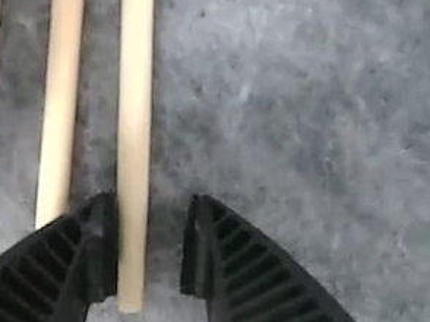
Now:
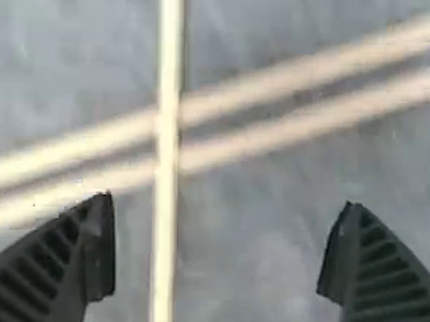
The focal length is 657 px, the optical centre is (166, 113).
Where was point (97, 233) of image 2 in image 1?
on the gripper
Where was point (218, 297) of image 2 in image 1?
out of view
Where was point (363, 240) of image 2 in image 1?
on the gripper
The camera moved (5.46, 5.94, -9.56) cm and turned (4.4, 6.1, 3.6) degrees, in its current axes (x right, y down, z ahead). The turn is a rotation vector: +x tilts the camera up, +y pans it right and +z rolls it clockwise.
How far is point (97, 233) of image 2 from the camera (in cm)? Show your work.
Same point in image 1: it moves with the camera, so can't triangulate
Depth by eye ≈ 11.6 cm
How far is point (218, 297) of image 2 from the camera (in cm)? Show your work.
Same point in image 1: out of view, so can't triangulate
Depth by eye ≈ 21.7 cm
